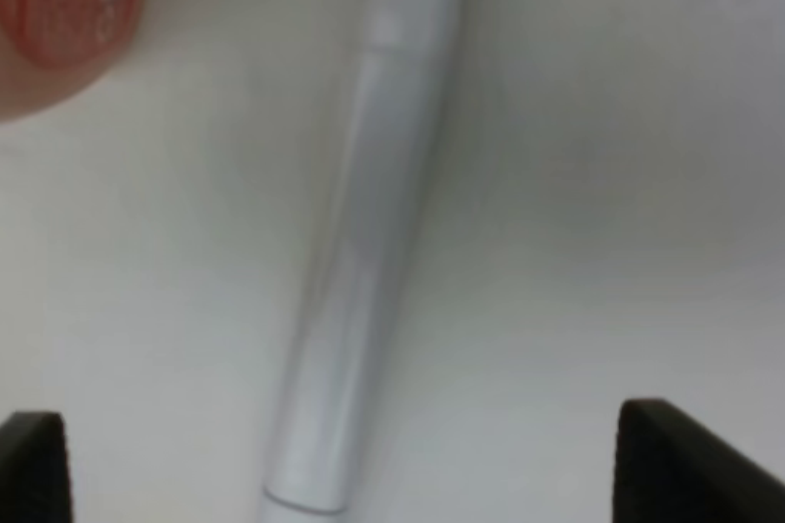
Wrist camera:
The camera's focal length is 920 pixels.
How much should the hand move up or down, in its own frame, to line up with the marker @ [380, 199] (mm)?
up by 15 millimeters
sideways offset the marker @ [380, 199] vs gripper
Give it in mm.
right by 8 millimeters
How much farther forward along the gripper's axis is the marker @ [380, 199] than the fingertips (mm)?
55 millimeters
